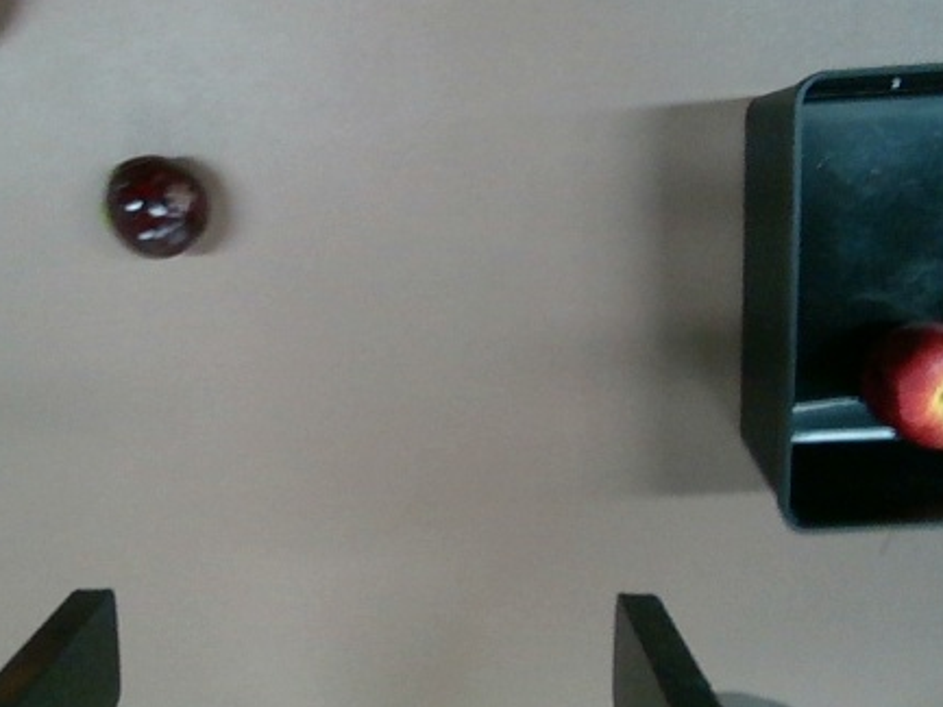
Query: Which way does the small dark red fruit at (x=157, y=199) have to go in the picture to reach the apple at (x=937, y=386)? Up or down?
Result: down
Query: To put the small dark red fruit at (x=157, y=199) where the apple is, should it go right or left in the photo?
Result: right
